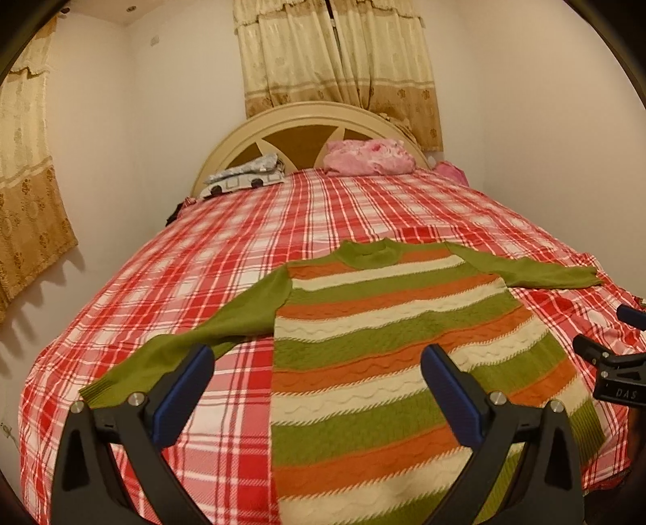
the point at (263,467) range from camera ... 0.193 m
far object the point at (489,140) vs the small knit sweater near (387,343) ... The point at (489,140)
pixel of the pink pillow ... (367,157)
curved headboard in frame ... Y
